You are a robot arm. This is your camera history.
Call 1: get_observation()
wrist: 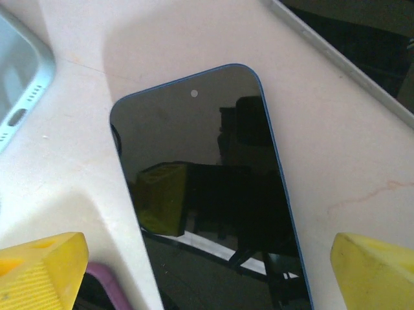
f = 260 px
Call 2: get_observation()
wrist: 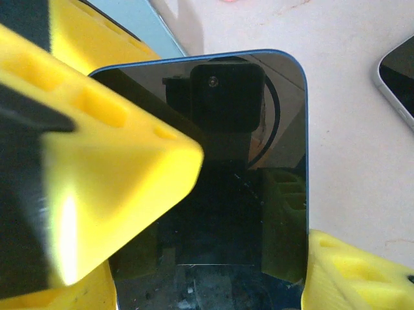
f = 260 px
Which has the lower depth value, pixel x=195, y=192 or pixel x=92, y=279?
pixel x=92, y=279
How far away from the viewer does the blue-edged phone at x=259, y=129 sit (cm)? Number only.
7.7
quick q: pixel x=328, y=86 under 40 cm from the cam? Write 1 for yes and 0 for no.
1
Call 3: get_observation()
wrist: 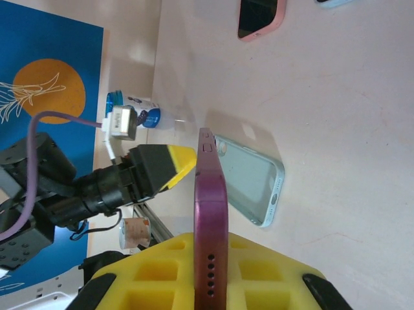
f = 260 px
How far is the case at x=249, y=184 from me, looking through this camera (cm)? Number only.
29.5
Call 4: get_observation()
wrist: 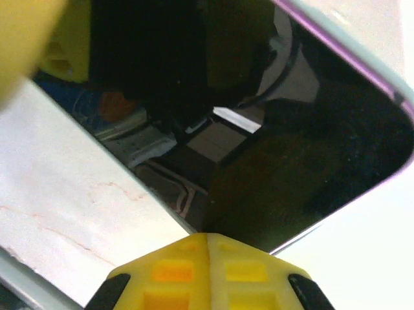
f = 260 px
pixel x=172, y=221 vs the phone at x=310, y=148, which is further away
pixel x=172, y=221
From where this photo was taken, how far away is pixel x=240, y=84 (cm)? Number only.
6.8
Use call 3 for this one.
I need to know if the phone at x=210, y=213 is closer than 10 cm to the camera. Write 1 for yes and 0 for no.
1
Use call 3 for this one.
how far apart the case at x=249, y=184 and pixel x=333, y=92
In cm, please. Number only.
13.4
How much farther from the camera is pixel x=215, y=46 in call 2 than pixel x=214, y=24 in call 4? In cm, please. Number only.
11.4
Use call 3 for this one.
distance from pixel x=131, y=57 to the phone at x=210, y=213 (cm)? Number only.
74.7
